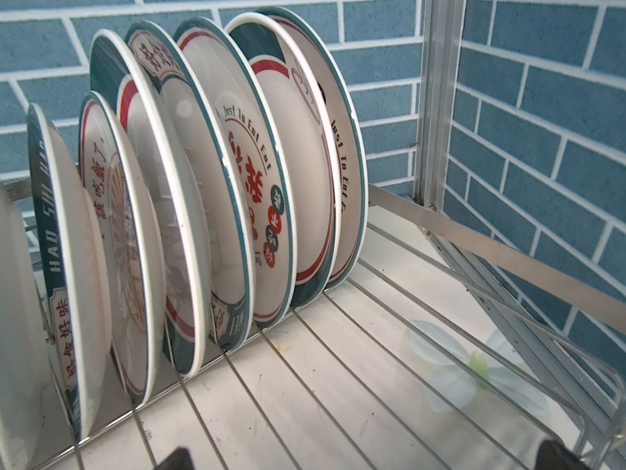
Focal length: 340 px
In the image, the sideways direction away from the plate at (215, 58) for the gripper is right.
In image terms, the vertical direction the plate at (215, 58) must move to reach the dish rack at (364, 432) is down.
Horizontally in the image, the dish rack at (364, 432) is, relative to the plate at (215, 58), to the right.
